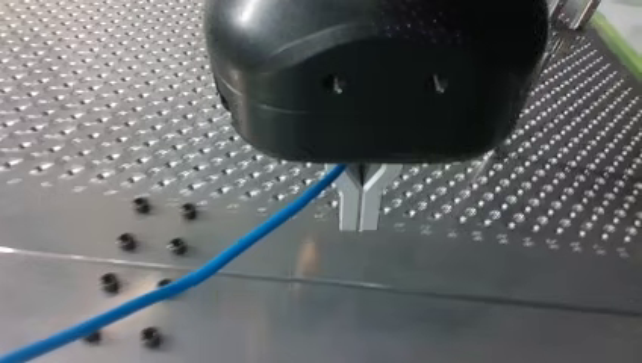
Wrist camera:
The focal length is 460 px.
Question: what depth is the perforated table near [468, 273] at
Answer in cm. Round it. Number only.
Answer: 31

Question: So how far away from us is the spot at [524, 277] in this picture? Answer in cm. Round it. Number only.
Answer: 32

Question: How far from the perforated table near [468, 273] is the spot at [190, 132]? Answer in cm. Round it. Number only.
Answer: 24

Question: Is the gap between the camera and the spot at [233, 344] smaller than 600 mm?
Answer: Yes

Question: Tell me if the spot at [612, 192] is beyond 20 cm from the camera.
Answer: Yes

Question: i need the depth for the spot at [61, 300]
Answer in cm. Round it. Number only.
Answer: 25

